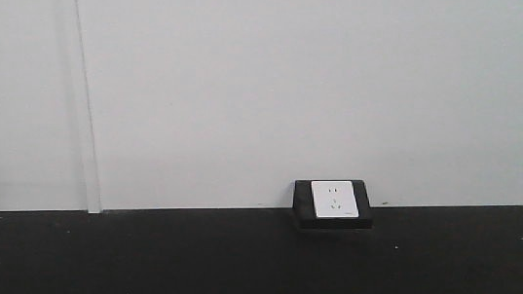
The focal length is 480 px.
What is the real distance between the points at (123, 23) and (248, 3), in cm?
23.5
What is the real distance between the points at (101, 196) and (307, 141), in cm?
45.2
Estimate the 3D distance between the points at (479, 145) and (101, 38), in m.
0.798
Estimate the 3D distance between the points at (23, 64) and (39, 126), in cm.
12.5
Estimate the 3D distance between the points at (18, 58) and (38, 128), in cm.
14.1
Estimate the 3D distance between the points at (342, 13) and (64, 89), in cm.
54.9
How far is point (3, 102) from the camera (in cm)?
96.2
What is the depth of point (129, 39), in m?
0.900
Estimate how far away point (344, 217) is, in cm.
96.8
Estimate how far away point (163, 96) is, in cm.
95.1
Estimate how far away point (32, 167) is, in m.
1.015
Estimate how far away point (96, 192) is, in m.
1.023
